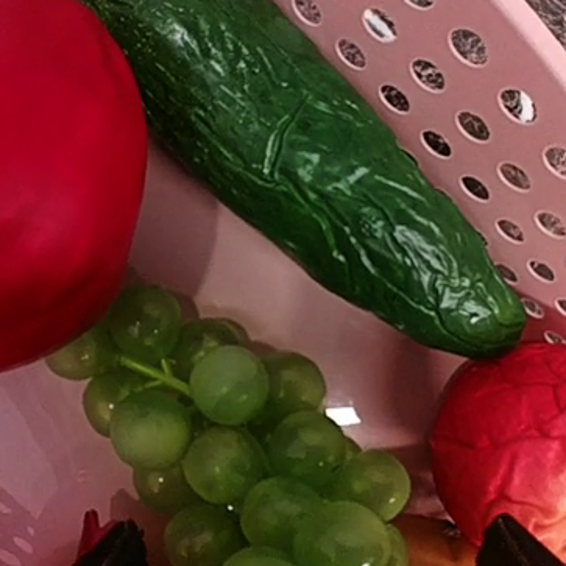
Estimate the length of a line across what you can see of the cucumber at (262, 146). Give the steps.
Actual span ~ 3.9 cm
Edge pixels: (214, 193), (339, 74)
Span in the image = sqrt((339 - 214)**2 + (193 - 74)**2) = 173 px
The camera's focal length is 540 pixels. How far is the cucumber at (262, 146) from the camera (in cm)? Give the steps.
Distance = focal length * actual span / span in the image = 540 * 3.9 / 173 = 12.2 cm
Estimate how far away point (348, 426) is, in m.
0.156
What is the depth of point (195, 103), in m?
0.109
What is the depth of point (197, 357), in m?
0.121
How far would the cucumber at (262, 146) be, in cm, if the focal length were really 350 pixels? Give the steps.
Distance = focal length * actual span / span in the image = 350 * 3.9 / 173 = 7.9 cm
